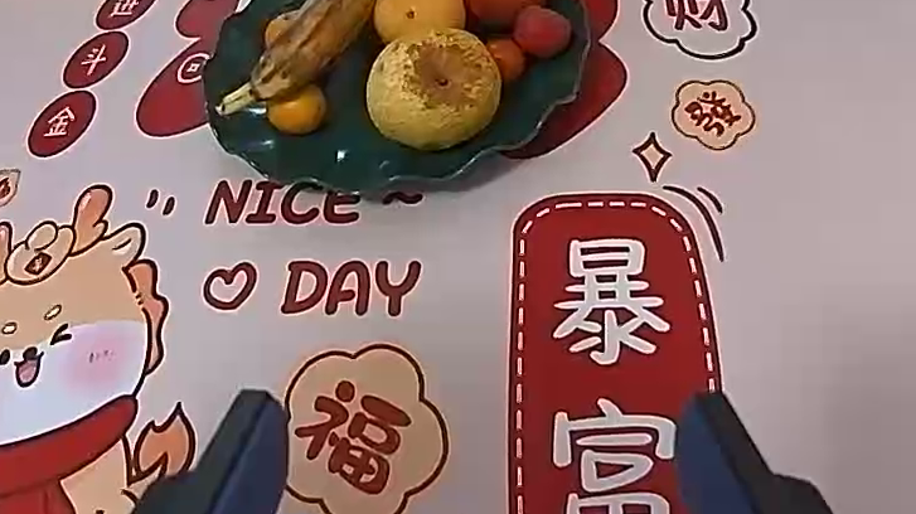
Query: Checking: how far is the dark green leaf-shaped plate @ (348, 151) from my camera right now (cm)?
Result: 43.6 cm
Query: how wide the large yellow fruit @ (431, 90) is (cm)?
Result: 7.2 cm
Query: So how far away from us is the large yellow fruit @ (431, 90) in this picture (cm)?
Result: 39.6 cm
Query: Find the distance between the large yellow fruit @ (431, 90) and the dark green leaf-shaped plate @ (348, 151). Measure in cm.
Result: 7.0 cm
